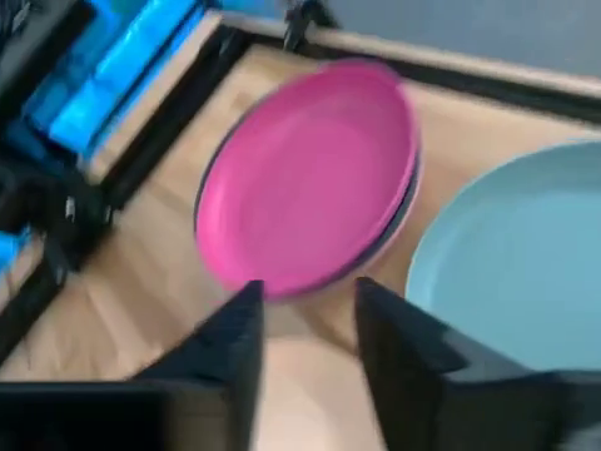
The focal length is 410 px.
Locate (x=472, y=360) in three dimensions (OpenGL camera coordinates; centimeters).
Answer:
(2.7, -2.1, -6.5)

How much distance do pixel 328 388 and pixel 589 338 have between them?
0.176m

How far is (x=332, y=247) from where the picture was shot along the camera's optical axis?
281 millimetres

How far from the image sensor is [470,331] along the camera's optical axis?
0.742 feet

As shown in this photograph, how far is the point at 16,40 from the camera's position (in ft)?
2.419

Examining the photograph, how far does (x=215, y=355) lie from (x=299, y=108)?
0.311m

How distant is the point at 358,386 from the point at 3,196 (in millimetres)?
448

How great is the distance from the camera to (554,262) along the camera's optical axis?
0.224 metres

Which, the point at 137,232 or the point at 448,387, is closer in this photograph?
the point at 448,387

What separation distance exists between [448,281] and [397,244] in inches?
1.89

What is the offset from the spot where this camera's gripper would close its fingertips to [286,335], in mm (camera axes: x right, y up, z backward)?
(-16, -76, -243)

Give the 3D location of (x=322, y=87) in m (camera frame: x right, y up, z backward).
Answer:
(0.017, 0.114, -0.337)

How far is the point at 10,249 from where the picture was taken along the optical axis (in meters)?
0.696

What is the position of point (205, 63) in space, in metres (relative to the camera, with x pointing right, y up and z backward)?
(-0.144, 0.245, -0.608)

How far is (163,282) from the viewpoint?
46.3cm

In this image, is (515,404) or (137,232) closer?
(515,404)

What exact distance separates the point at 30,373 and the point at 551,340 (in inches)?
23.22

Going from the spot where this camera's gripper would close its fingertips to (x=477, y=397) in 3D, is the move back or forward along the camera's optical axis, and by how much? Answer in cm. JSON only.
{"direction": "back", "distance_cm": 5.5}

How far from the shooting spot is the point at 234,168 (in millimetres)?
358

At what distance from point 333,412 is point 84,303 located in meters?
0.383

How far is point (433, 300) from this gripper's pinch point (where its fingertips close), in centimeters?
15.7

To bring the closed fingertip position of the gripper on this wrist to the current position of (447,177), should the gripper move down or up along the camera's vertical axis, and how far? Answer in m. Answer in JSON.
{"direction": "up", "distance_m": 0.052}

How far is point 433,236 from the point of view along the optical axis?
256 mm

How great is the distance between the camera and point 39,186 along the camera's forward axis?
1.616 ft

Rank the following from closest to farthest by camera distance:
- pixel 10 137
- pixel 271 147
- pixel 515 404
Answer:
pixel 515 404 < pixel 271 147 < pixel 10 137

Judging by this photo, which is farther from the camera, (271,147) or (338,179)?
(271,147)

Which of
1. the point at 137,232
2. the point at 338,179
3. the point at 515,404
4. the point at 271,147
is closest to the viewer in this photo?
the point at 515,404
